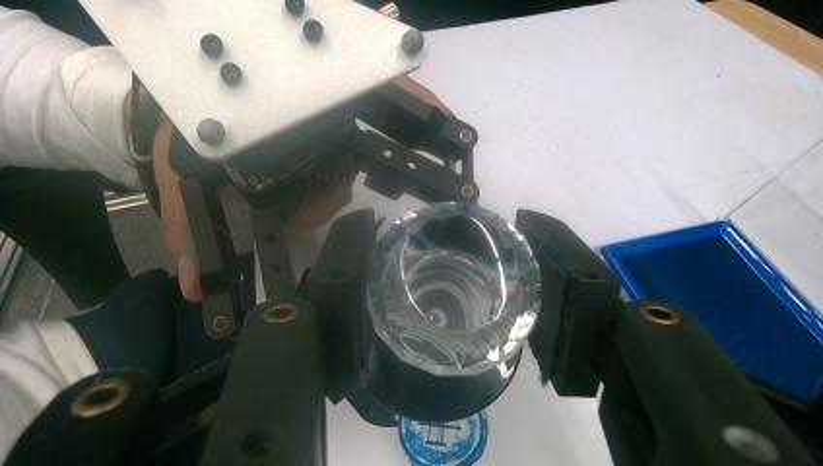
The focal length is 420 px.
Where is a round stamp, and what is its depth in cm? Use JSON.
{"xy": [437, 443], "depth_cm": 19.5}
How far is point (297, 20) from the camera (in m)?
0.099
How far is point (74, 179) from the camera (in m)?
0.331
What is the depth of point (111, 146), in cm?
21.5
